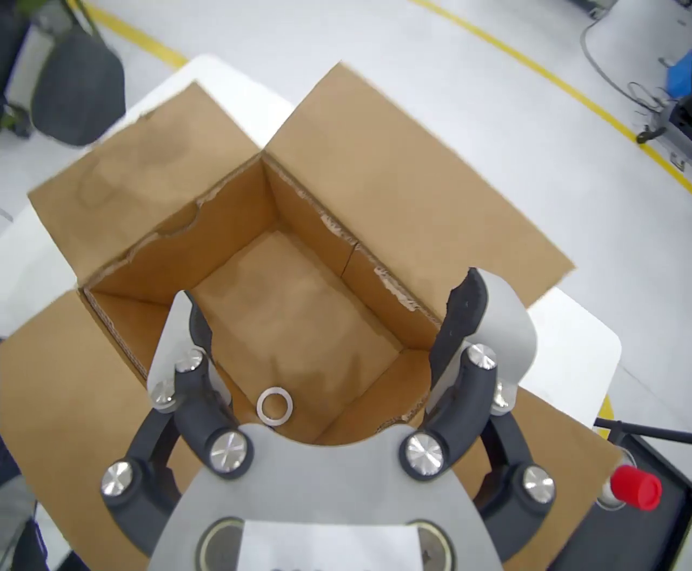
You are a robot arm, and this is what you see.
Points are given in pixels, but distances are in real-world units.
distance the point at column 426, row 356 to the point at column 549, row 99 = 2.2 m
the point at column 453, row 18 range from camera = 1.7 m
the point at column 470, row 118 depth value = 1.4 m
